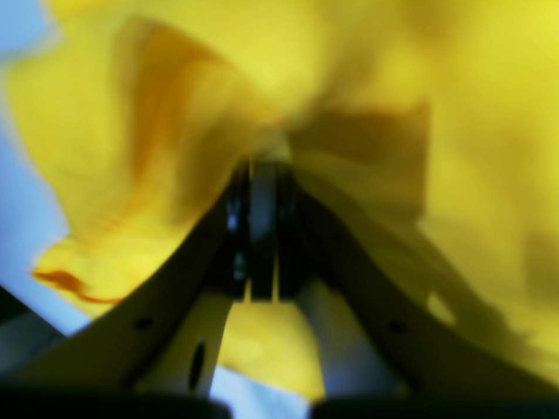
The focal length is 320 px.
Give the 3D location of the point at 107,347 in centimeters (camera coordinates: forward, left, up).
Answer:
(5.1, 2.8, -2.2)

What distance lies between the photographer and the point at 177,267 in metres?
0.072

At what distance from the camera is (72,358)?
0.049m

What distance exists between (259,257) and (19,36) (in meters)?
0.222

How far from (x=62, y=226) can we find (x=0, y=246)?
0.373 feet

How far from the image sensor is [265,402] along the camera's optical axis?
0.645ft

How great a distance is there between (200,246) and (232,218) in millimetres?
14

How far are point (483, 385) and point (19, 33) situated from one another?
275mm

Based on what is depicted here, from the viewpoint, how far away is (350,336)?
0.063 metres

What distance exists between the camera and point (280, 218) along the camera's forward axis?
93 mm

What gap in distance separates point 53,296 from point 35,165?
0.110m

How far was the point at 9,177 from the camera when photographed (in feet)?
0.787

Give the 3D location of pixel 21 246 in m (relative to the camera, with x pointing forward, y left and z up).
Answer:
(0.260, 0.214, -0.030)

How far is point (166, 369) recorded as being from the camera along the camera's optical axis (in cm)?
5.4

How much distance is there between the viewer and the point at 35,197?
233 millimetres

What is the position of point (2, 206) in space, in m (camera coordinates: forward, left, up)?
(0.255, 0.227, 0.002)

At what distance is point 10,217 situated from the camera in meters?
0.255

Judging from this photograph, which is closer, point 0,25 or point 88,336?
point 88,336

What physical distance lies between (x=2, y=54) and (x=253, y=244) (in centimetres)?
23.7

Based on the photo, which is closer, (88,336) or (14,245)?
(88,336)
